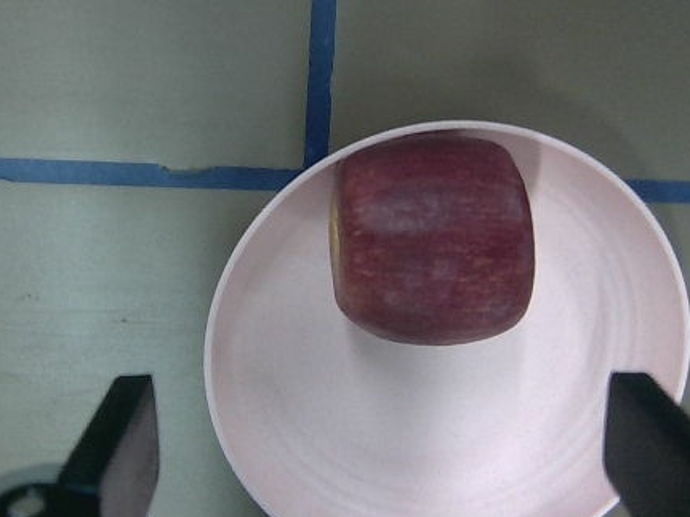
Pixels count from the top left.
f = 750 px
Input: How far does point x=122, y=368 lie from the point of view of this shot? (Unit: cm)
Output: ~32.1 cm
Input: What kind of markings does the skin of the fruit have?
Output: Faint lighter streaks and speckles
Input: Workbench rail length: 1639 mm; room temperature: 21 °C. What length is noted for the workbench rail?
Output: 1639 mm
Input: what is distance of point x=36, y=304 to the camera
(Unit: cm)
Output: ~31.0 cm
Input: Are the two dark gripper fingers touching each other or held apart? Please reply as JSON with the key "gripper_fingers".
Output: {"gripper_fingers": "apart"}
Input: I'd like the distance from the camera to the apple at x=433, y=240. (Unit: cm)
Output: ~23.4 cm
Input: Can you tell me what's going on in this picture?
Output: A dark red apple sits in a pale pink round dish on a greyish surface marked with blue tape, with two dark gripper fingers at the lower edges.
